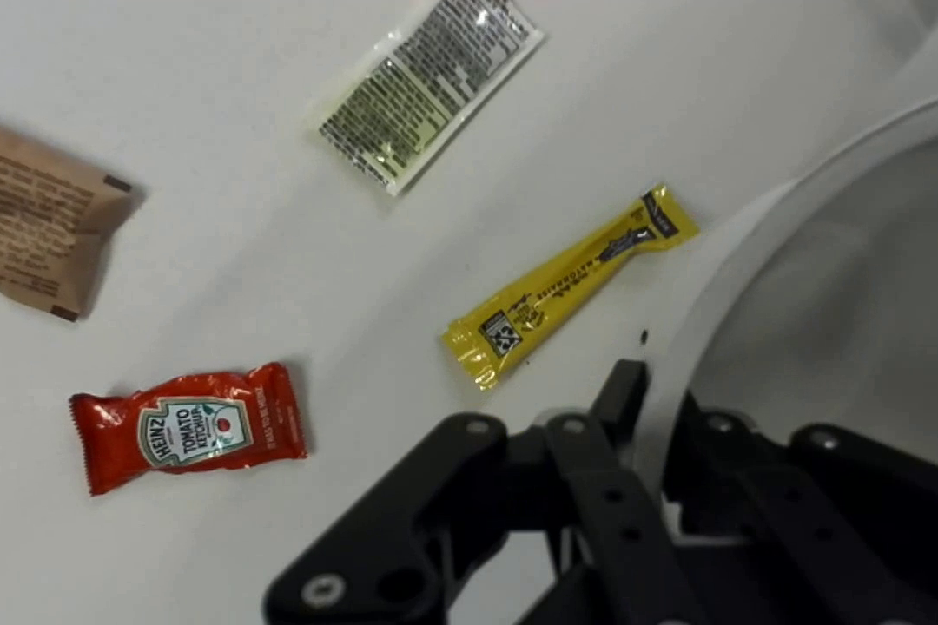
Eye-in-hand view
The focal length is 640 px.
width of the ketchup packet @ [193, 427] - 3.5 centimeters
